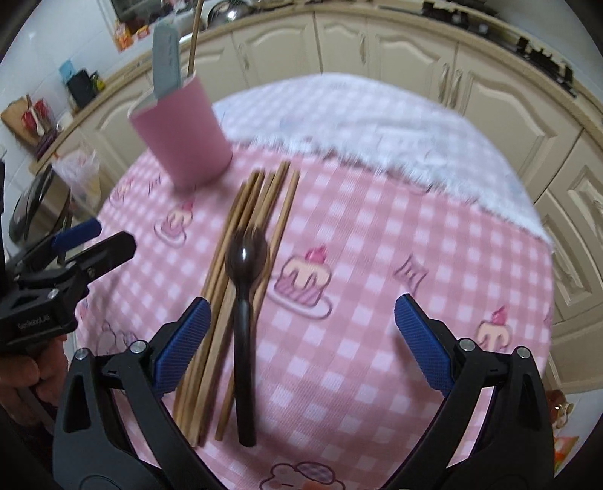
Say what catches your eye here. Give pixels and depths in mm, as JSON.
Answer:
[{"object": "black plastic spoon", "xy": [245, 302], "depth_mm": 151}, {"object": "wooden chopsticks", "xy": [225, 310], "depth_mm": 154}, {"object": "tabletop", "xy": [377, 264], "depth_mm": 161}]

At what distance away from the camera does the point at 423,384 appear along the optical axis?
0.367 ft

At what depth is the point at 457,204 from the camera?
17.4 cm

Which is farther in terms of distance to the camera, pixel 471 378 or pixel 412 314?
pixel 412 314

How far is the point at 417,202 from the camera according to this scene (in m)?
0.182

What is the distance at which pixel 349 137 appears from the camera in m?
0.232

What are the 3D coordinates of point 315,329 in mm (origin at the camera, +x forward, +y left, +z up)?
(145, -8, -65)

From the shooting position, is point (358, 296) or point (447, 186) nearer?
point (358, 296)

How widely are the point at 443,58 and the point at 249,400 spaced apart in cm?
83.5

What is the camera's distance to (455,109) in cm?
53.3

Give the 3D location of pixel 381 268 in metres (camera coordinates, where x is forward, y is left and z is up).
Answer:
(0.159, -0.056, -0.026)

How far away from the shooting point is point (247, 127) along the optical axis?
0.273 metres

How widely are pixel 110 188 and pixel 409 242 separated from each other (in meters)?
1.463

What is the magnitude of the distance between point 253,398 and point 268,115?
310 millimetres

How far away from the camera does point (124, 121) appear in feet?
2.553

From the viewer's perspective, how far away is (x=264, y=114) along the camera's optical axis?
0.285m

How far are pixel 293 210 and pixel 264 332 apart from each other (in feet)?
0.332

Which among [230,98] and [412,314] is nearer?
[412,314]
